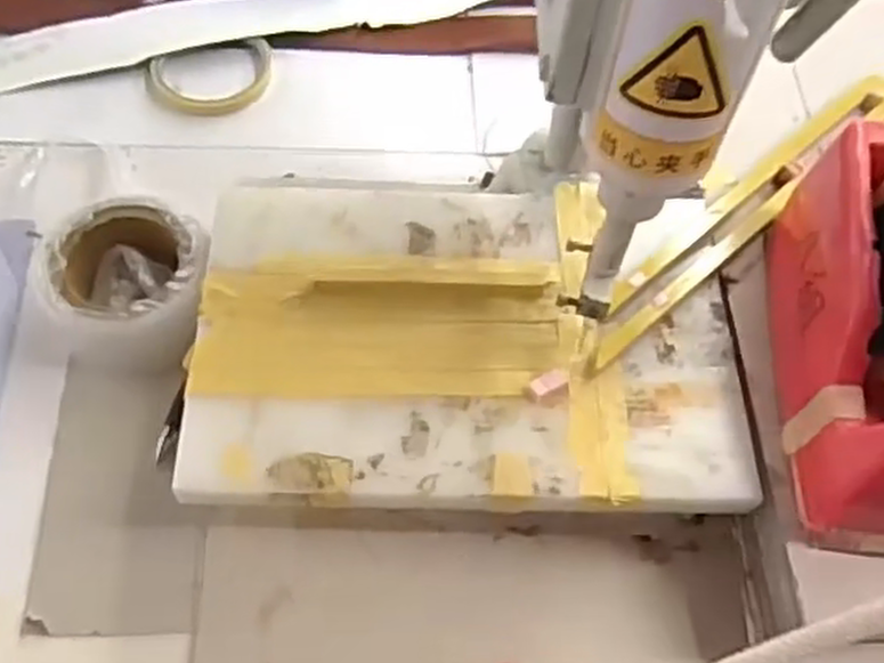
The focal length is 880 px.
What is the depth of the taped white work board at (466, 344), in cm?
49.2
